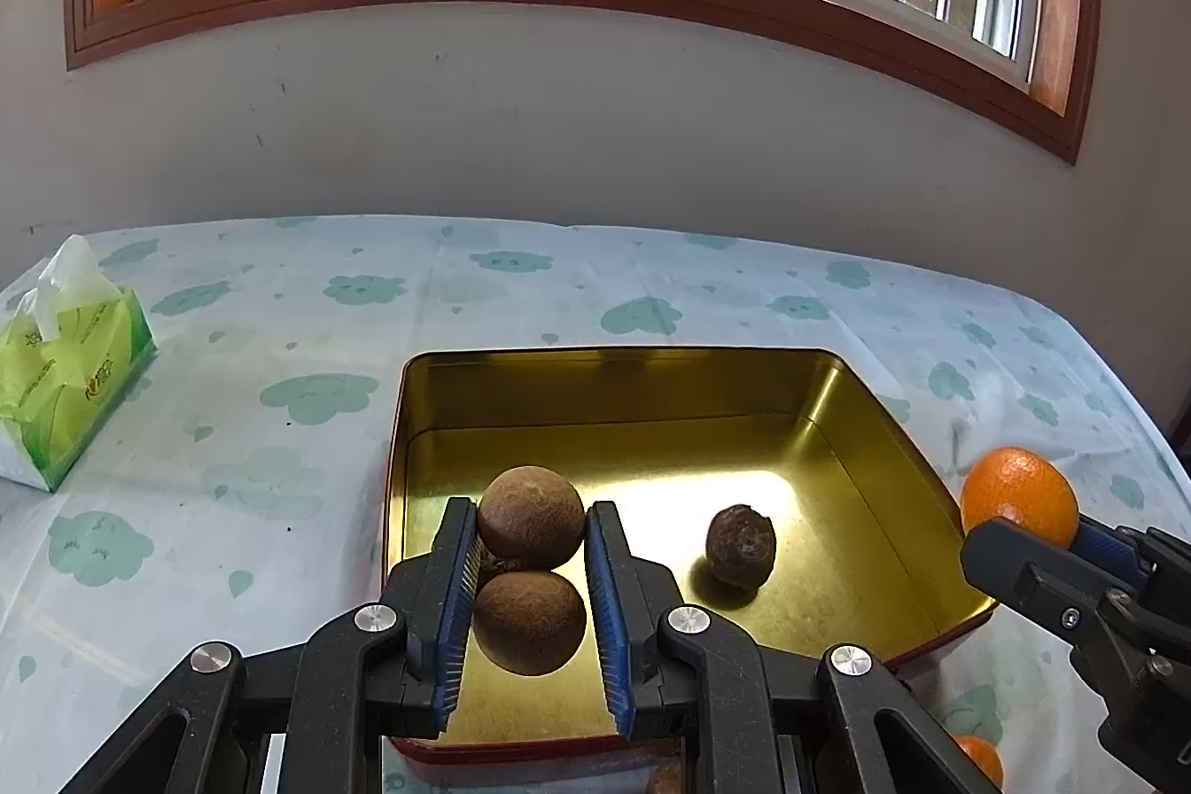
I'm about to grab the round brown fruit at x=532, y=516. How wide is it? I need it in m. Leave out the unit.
0.023
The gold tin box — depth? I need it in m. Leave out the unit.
0.251
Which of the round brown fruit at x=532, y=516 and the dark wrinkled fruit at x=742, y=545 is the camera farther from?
dark wrinkled fruit
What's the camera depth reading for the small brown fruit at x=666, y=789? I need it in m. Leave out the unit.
0.128
